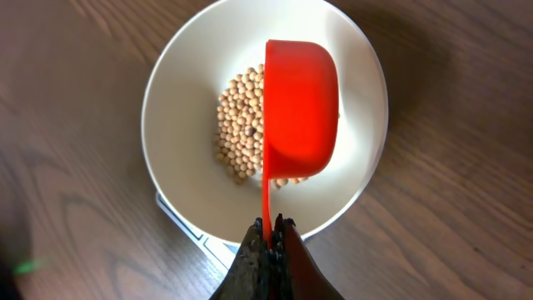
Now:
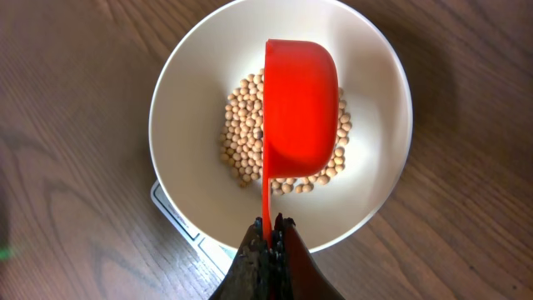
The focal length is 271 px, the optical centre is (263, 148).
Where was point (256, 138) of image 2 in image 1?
[247, 135]
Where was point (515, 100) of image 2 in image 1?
[508, 75]
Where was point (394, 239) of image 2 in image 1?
[395, 226]
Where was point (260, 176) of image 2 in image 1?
[255, 172]
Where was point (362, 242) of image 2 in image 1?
[363, 231]
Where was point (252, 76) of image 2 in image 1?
[240, 75]
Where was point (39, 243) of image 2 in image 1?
[59, 253]
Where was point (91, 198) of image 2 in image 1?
[102, 207]
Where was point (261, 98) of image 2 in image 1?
[250, 97]
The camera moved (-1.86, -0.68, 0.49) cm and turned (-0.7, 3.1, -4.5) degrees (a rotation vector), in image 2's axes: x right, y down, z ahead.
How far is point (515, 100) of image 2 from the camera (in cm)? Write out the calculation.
In image 1: (508, 75)
Lens distortion: small
Corrected for the turn = (508, 75) rotated by (0.7, -3.1, 4.5) degrees = (488, 93)
Parallax in x = 488 - 515 = -27 px
Pixels from centre = 488 - 263 = 225 px
Depth = (focal length * move right - pixels from centre * move ahead) / parallax = (271 * (-1.86) - 225 * 0.49) / (-27) = (-504.06 - 110.25) / (-27) = -614.31 / (-27) = 22.8 cm
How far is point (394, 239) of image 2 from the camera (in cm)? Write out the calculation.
In image 1: (395, 226)
Lens distortion: small
Corrected for the turn = (395, 226) rotated by (0.7, -3.1, 4.5) degrees = (371, 230)
Parallax in x = 371 - 394 = -23 px
Pixels from centre = 371 - 263 = 108 px
Depth = (focal length * move right - pixels from centre * move ahead) / parallax = (271 * (-1.86) - 108 * 0.49) / (-23) = (-504.06 - 52.92) / (-23) = -556.98 / (-23) = 24.2 cm
